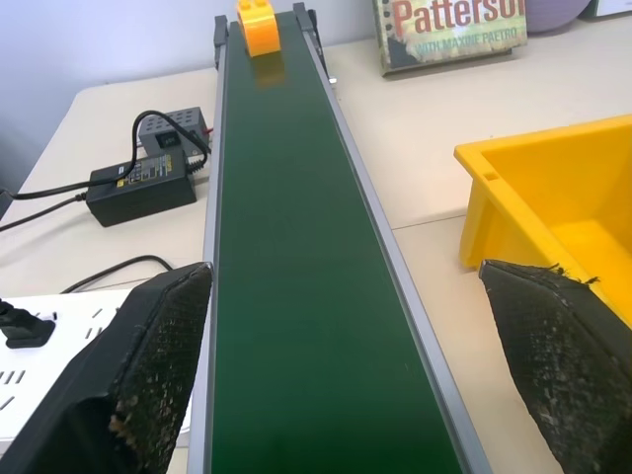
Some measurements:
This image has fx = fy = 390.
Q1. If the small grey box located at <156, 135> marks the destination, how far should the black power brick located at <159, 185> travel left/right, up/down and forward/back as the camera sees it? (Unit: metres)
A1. left: 0.025 meters; up: 0.057 meters; forward: 0.055 meters

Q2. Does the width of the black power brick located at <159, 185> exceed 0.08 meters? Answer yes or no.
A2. no

